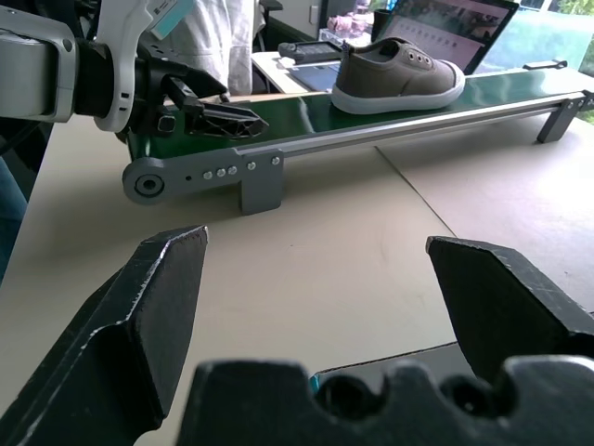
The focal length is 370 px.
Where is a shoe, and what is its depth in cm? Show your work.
Location: (384, 76)
Endpoints: (393, 38), (399, 110)
Size in the image = sqrt((399 - 393)^2 + (110 - 38)^2) = 72 px
Actual size: about 7.0 cm
Depth = focal length * actual size / size in the image = 370 * 7.0 / 72 = 36.0 cm
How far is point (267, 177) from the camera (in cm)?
33.6
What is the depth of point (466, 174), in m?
0.440
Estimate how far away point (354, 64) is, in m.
0.358
